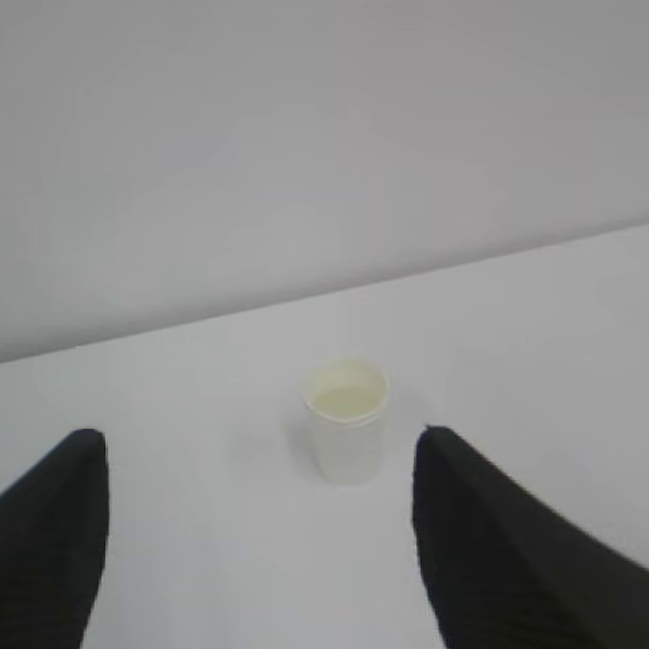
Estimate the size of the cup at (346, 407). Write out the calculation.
Actual span ≈ 9.8 cm
Edges: (346, 358), (346, 483)
Span in pixels = 483 - 358 = 125 px
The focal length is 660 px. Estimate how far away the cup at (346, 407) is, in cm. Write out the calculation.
Depth = focal length · actual span / span in pixels = 660 · 9.8 / 125 = 51.7 cm
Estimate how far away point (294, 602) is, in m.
0.46
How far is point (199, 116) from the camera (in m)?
0.64
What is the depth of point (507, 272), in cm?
74.6
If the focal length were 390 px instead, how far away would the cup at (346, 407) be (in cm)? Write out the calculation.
Depth = focal length · actual span / span in pixels = 390 · 9.8 / 125 = 30.6 cm
